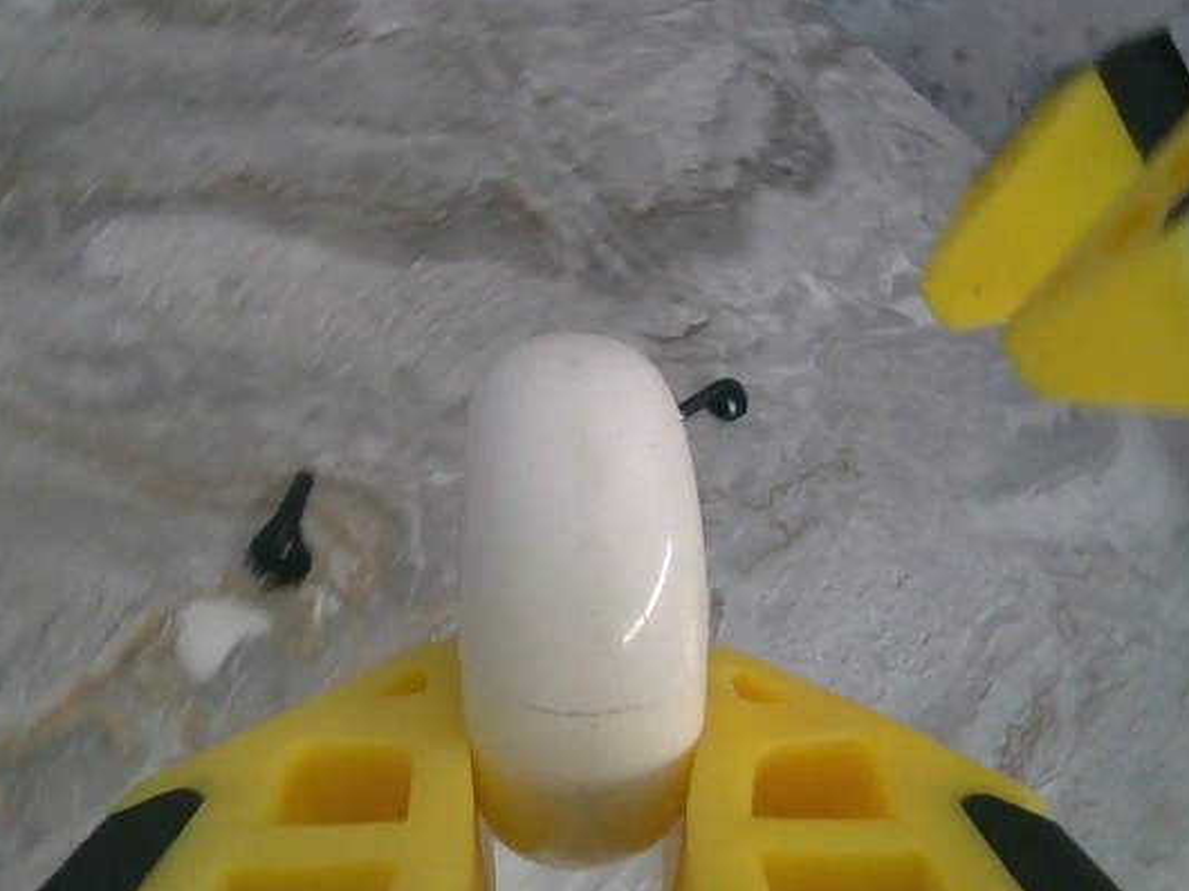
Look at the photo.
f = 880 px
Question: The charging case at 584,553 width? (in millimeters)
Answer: 19 millimeters.

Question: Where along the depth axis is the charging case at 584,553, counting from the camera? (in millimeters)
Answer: 66 millimeters.

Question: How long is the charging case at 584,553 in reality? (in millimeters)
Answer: 44 millimeters.

